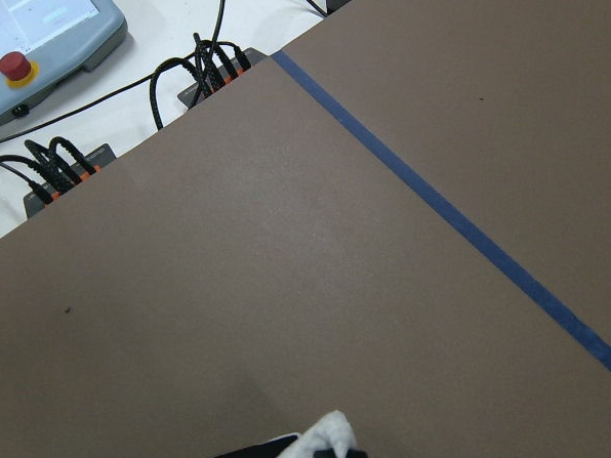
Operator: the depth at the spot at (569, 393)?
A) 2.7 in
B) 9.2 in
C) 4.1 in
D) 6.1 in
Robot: B) 9.2 in
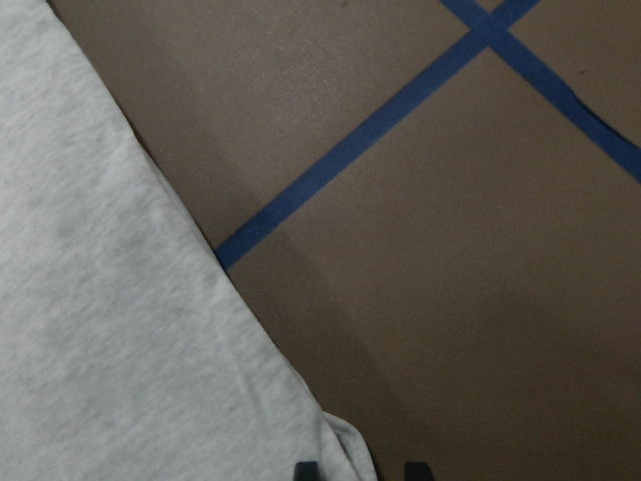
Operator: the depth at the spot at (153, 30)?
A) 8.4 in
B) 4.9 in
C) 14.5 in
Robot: A) 8.4 in
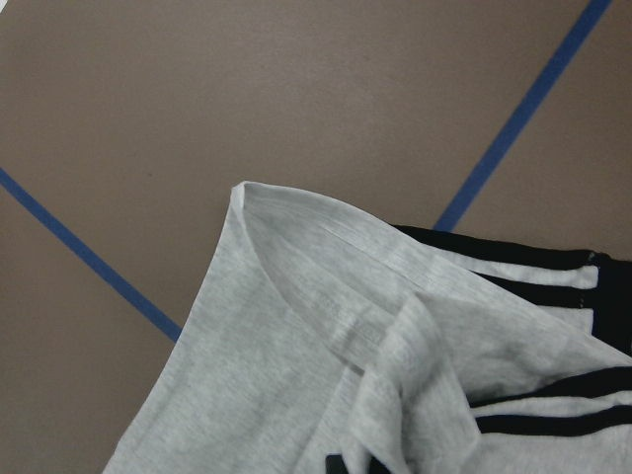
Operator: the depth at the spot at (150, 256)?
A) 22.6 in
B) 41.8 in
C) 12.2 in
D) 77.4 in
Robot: C) 12.2 in
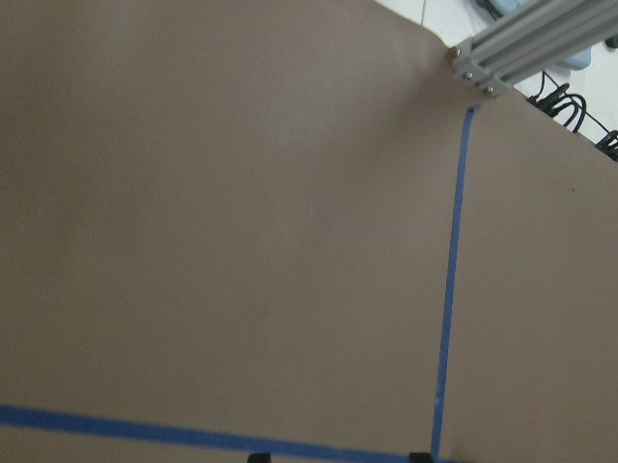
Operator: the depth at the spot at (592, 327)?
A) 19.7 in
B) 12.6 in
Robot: A) 19.7 in
